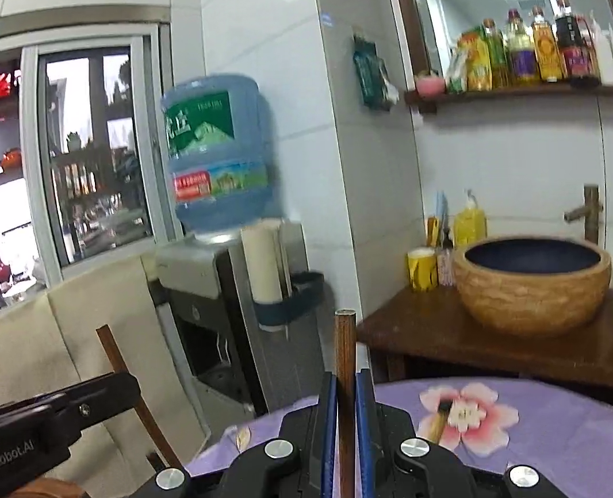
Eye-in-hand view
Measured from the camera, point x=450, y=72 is 85.6cm away.
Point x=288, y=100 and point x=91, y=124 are 62.9cm apart.
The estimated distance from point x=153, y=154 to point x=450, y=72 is 90.2cm.
